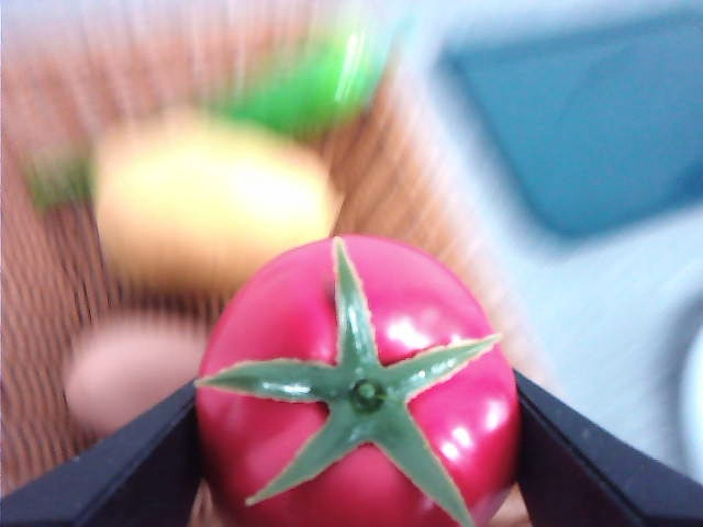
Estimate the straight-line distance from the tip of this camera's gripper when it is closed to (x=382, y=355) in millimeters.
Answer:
20

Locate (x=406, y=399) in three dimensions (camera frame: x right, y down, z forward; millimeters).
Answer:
(10, 27, 101)

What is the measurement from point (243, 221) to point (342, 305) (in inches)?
3.96

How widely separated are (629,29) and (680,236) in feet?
0.614

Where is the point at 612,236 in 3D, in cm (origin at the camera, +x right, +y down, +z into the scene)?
(14.9, -1.6, 29.7)

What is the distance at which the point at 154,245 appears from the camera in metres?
0.194

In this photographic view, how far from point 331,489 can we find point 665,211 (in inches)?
11.60

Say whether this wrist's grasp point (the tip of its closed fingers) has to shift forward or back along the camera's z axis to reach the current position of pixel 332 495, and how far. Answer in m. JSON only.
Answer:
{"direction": "back", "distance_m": 0.025}

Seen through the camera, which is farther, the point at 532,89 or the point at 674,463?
the point at 532,89

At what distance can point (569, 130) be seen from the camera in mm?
332

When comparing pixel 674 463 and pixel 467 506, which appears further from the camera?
pixel 674 463

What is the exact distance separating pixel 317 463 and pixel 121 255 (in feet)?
0.466

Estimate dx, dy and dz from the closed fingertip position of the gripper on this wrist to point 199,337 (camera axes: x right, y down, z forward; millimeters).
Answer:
(-64, -1, 73)

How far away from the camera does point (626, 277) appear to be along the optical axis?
0.935ft

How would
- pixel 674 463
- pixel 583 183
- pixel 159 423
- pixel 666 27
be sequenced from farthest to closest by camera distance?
pixel 666 27 > pixel 583 183 > pixel 674 463 > pixel 159 423

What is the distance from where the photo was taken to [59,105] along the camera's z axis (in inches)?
9.49

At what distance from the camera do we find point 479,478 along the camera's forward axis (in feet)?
0.339

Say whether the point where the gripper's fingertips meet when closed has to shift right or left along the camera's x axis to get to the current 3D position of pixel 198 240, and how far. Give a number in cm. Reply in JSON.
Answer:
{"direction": "left", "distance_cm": 6.3}

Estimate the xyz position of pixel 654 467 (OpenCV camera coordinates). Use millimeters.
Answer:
(46, 32, 78)

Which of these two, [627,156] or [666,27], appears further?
[666,27]

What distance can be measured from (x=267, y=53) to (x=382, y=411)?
21.5 cm

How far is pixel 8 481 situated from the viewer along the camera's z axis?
0.164 m

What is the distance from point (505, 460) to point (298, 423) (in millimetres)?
45

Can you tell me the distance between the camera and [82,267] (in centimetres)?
23.7

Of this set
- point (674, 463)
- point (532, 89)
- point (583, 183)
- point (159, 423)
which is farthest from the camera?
point (532, 89)

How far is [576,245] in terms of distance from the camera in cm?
29.1

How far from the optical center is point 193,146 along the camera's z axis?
0.208m
